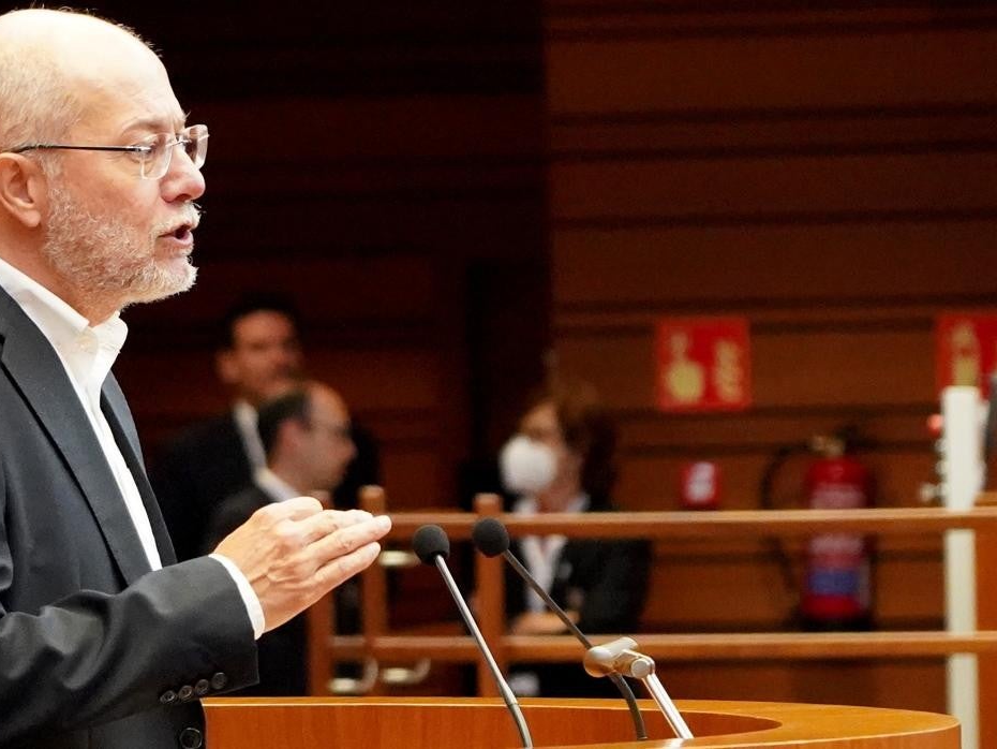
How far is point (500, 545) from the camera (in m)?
4.547
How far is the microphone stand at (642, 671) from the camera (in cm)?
423.8
